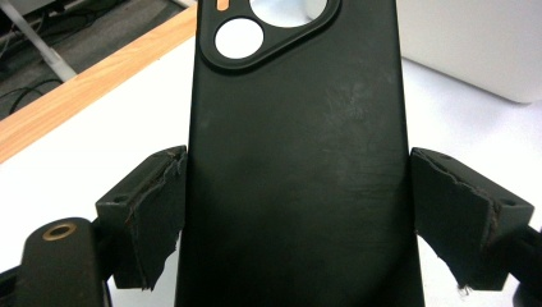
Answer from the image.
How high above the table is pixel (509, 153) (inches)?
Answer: 0.0 inches
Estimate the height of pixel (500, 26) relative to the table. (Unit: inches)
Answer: 2.6 inches
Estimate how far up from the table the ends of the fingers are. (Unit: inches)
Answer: 4.2 inches
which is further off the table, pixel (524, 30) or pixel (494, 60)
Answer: pixel (524, 30)
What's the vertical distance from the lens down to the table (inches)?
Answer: 8.2 inches
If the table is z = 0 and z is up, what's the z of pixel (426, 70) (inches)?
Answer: 0.0 inches
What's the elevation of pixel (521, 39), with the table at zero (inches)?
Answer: 2.4 inches
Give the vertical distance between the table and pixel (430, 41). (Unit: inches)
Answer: 1.3 inches
